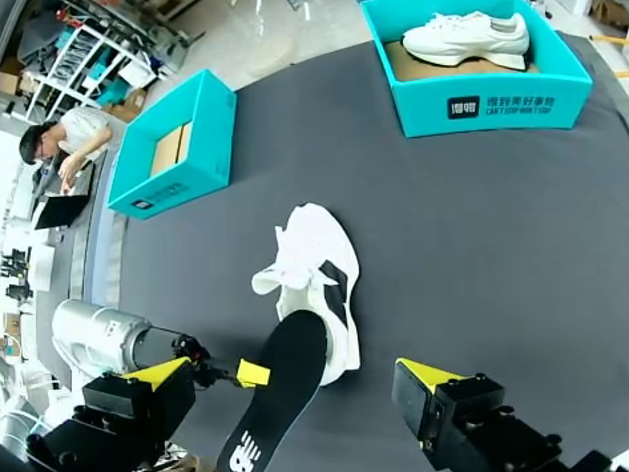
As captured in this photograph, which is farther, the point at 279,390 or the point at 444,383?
the point at 279,390

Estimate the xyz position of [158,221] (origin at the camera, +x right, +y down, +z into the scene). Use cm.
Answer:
(-44.3, -5.0, 71.3)

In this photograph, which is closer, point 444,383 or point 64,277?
point 444,383

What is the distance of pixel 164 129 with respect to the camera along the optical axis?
2.534ft

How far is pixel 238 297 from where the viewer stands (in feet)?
1.763

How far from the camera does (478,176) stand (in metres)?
0.408

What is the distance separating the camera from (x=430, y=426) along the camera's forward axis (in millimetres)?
63

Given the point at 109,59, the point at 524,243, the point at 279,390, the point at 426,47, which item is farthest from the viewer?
the point at 109,59

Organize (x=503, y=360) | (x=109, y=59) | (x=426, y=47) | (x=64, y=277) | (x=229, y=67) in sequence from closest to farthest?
(x=503, y=360), (x=426, y=47), (x=64, y=277), (x=229, y=67), (x=109, y=59)

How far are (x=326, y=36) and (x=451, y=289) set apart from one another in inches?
82.52

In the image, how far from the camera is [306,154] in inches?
21.76

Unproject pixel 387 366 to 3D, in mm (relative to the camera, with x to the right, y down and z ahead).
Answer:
(118, 201, 395)

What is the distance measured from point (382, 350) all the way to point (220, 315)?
13.31 inches

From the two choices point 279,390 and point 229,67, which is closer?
point 279,390

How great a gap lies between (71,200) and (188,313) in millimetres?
1079

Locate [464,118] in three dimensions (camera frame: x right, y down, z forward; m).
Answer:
(0.257, -0.204, 0.399)

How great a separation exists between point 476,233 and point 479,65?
0.377 meters

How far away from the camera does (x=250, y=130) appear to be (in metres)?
0.639

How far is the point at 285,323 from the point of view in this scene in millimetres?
373

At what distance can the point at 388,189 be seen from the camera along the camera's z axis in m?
0.467

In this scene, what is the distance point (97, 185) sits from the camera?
107.5 centimetres

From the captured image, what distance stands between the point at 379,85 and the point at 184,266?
61.1 centimetres

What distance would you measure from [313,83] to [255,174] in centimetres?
26.5
